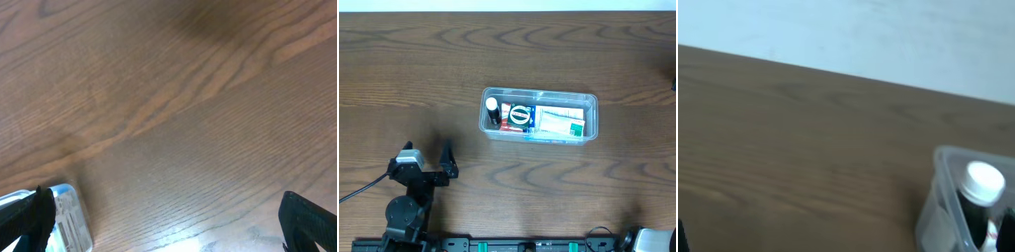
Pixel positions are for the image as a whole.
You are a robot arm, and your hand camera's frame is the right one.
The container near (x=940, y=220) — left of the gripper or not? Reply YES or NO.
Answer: NO
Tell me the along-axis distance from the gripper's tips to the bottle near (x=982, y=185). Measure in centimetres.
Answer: 13.1
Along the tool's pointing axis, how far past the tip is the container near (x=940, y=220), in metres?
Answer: 0.138
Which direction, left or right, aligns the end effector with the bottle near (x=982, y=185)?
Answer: right
